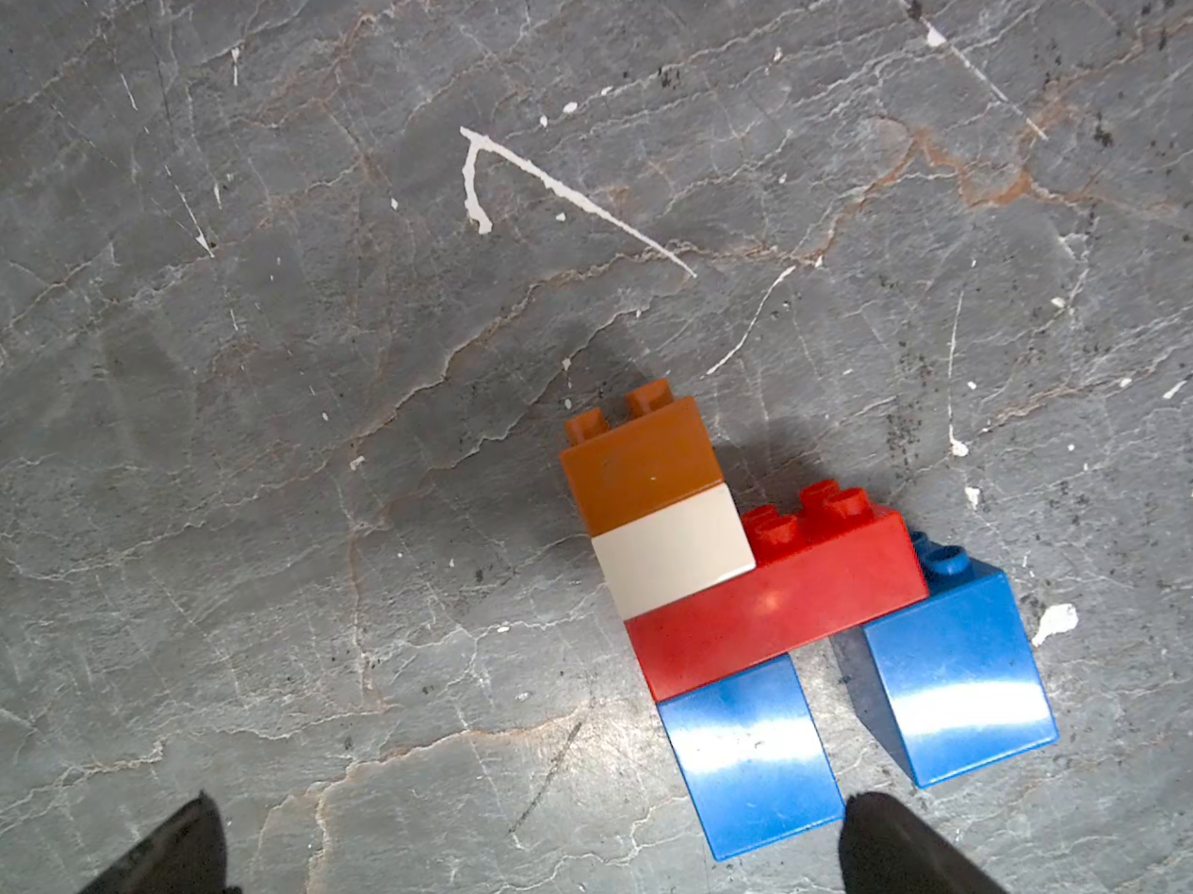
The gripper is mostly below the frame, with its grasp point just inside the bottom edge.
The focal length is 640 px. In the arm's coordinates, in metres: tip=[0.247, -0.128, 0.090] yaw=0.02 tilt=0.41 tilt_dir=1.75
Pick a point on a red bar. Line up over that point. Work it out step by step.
Red bar: at (776, 611)
Spot straight below the gripper: (561, 666)
Error right in the picture ≈ 0.048 m
Error up in the picture ≈ 0.023 m
Picture right, in the arm's axes = (cos(yaw), sin(yaw)) = (cos(0.02), sin(0.02)) = (1.000, 0.020)
Picture up, in the arm's axes = (-sin(yaw), cos(yaw)) = (-0.020, 1.000)
Move = error right × picture right + error up × picture up = 0.048 × (1.000, 0.020) + 0.023 × (-0.020, 1.000) = (0.048, 0.024) m
New position = tip + move = (0.247, -0.128) + (0.048, 0.024) = (0.295, -0.104) m
Distance to move = √(0.048² + 0.024²) = 0.054 m
Lined up already (within 0.02 m)? 0.054 ≥ 0.02, so no
